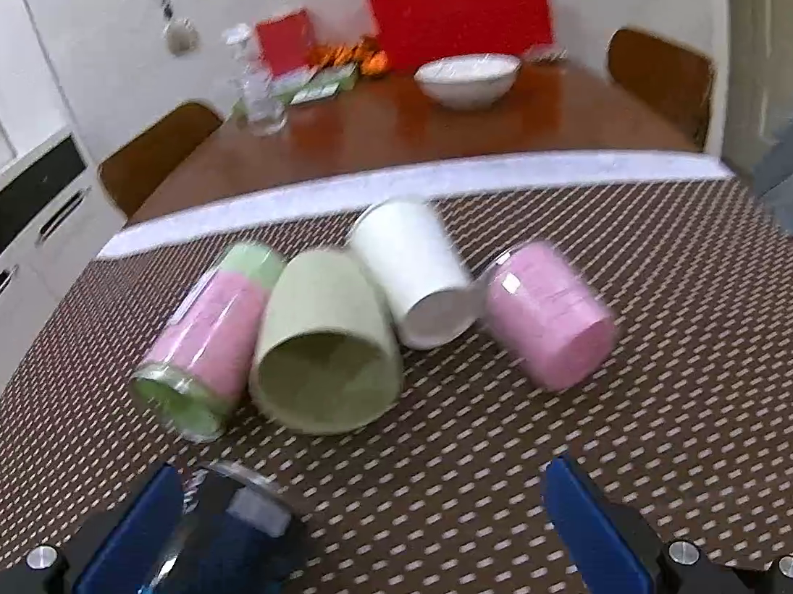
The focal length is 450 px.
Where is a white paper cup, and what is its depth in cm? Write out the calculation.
Location: (398, 240)
Endpoints: (378, 204), (453, 338)
Span in the image = √((453 − 378)² + (338 − 204)²) = 154 px
Real span ≈ 10.4 cm
Depth = focal length × real span / span in the image = 450 × 10.4 / 154 = 30.4 cm
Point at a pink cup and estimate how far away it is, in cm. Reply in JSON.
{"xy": [543, 312], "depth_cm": 21.9}
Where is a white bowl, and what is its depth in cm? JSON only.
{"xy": [463, 83], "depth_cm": 57.2}
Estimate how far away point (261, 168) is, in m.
0.606
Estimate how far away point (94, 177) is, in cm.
132.6
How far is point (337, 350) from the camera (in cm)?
28.5
